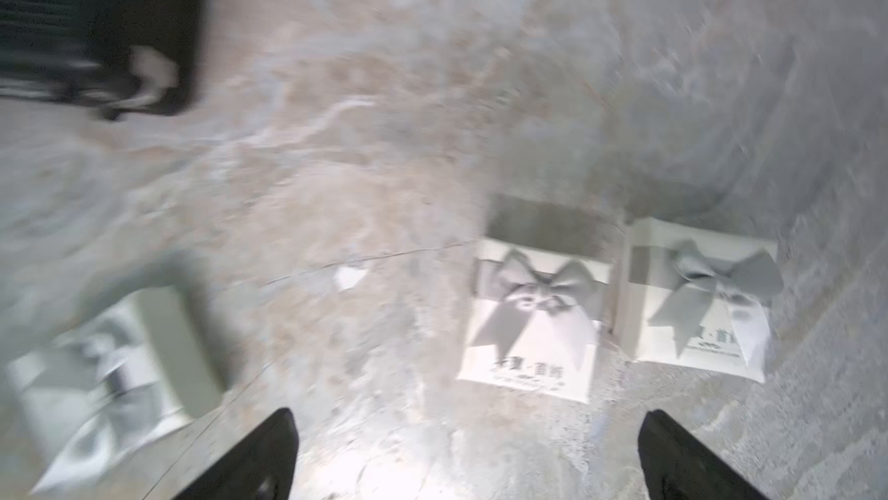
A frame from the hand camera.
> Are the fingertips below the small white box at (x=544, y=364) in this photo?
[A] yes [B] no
A
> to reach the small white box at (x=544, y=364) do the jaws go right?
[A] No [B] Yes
B
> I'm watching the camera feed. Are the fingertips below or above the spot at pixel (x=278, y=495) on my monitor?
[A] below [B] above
B
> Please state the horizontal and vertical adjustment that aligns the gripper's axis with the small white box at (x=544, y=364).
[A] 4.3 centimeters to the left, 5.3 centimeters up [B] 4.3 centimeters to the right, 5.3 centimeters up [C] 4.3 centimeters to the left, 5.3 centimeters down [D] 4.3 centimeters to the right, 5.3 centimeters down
D
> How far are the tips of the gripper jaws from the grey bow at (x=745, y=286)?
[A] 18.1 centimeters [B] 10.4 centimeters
A
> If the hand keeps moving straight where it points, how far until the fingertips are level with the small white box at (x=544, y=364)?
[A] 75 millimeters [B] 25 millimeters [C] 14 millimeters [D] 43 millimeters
A
